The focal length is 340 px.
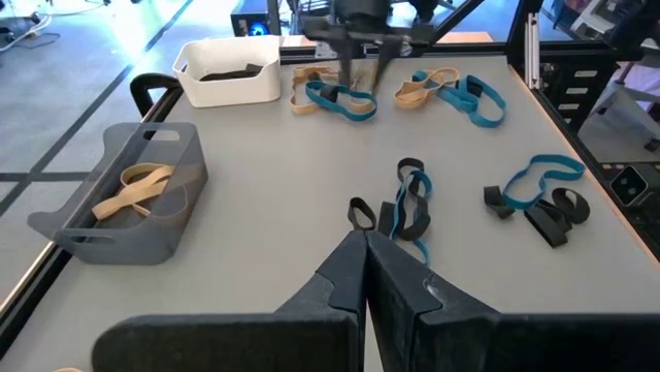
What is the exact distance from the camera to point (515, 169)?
495 millimetres

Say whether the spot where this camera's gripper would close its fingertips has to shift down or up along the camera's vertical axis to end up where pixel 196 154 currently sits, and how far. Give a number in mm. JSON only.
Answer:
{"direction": "up", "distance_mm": 68}

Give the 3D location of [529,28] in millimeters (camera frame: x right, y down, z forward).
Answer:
(386, -316, 650)

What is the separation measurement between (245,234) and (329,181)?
5.59 inches

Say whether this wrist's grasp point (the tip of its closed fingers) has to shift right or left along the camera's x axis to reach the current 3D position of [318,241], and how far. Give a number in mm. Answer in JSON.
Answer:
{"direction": "left", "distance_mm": 29}

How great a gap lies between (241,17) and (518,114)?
1.838 m

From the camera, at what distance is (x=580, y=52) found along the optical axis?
0.674 meters

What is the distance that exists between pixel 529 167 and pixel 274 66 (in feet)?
1.530

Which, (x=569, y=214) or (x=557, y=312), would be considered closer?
(x=557, y=312)

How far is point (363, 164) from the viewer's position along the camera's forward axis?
0.516 metres

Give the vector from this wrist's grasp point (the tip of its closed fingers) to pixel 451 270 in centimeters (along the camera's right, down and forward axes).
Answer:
(12.6, 7.4, 27.4)

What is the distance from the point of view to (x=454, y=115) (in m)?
0.599

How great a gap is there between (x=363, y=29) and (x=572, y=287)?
397mm

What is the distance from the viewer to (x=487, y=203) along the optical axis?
44.1cm

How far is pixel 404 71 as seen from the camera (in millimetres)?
721

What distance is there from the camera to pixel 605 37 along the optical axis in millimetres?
695

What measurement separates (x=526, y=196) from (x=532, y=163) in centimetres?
7.6

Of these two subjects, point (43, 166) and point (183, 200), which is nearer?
point (183, 200)

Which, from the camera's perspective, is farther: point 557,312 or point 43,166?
point 43,166

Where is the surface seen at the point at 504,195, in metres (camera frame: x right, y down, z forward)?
(0.229, 0.009, 0.444)

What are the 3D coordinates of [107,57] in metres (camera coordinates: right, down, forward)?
(-1.961, -1.148, 2.877)

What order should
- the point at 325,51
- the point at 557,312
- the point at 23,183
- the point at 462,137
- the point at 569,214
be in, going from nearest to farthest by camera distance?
the point at 557,312
the point at 569,214
the point at 462,137
the point at 325,51
the point at 23,183

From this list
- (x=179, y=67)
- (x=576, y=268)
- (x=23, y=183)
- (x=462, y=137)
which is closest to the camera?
(x=576, y=268)

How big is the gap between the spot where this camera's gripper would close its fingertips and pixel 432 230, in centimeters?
33.7

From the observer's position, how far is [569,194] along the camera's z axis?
44.4 centimetres

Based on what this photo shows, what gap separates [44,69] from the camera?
107.99 inches

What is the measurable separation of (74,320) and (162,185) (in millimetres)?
189
